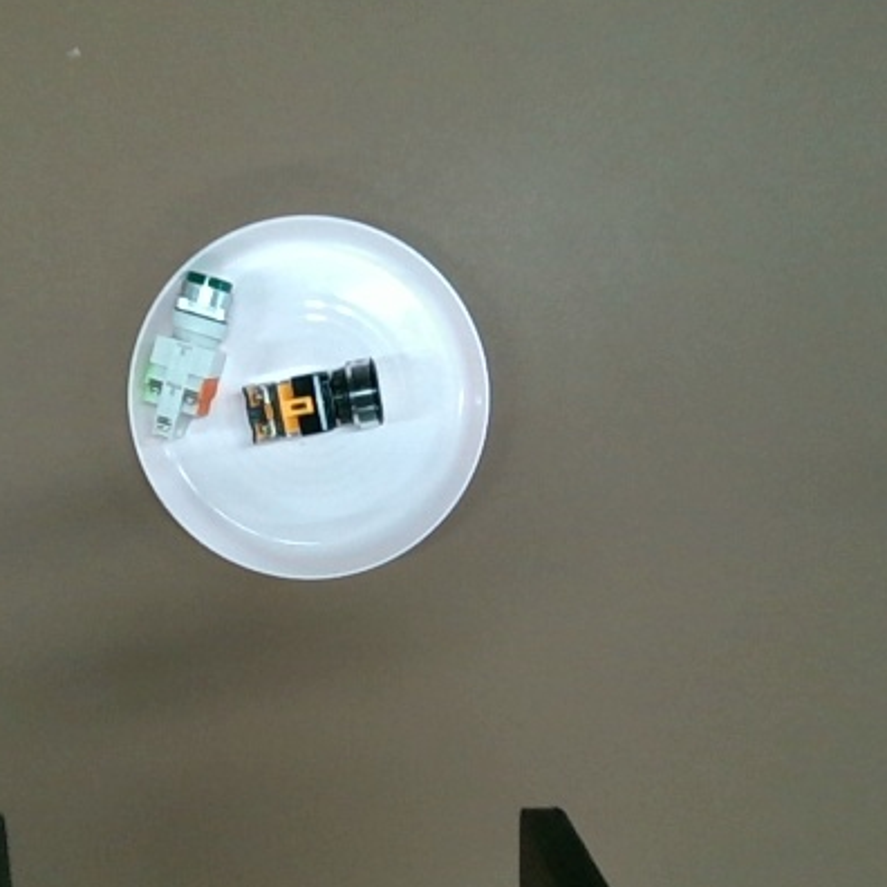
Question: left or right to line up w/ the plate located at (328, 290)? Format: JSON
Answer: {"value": "right"}

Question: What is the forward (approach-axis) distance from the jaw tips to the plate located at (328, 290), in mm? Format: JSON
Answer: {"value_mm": 298}

